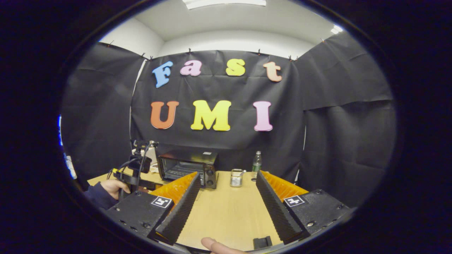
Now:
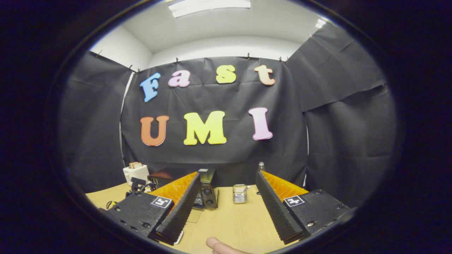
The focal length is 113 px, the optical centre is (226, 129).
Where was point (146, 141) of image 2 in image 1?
[154, 124]
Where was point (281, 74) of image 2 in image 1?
[289, 72]
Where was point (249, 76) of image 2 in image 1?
[257, 71]
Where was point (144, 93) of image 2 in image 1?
[156, 79]
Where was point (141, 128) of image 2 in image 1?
[151, 112]
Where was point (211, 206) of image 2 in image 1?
[210, 187]
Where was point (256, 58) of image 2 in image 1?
[266, 54]
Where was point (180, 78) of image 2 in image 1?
[192, 67]
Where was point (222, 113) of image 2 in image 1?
[229, 103]
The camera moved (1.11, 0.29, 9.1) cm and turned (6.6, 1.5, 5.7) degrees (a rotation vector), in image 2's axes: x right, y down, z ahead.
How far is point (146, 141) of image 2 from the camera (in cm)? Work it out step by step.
In image 1: (154, 124)
Lens distortion: too large to triangulate
Depth ≈ 86.5 cm
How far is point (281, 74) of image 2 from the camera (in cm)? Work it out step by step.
In image 1: (289, 72)
Lens distortion: too large to triangulate
Depth ≈ 100.4 cm
